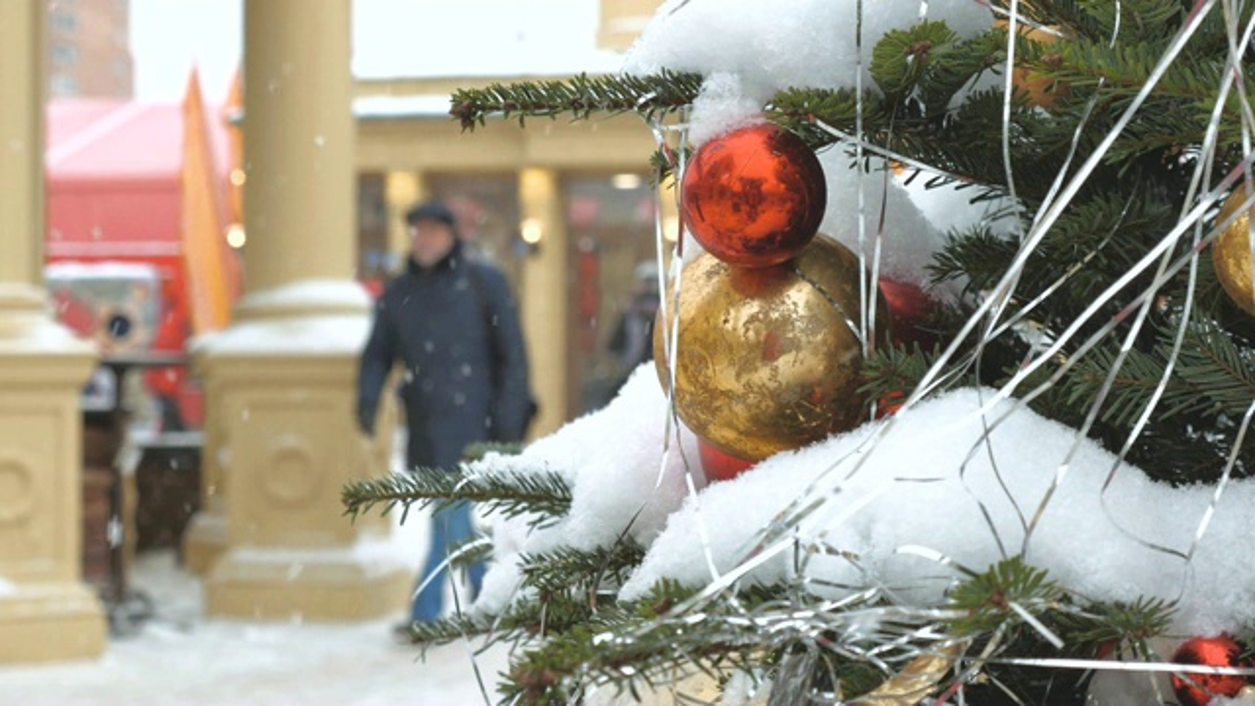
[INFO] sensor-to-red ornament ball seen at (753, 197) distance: 5.4 feet
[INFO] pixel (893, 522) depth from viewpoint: 4.9 feet
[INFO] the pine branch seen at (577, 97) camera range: 5.6 feet
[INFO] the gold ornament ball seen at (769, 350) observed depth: 5.4 feet
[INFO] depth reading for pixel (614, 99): 5.6 feet
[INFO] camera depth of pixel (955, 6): 5.5 feet
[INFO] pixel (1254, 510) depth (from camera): 5.1 feet
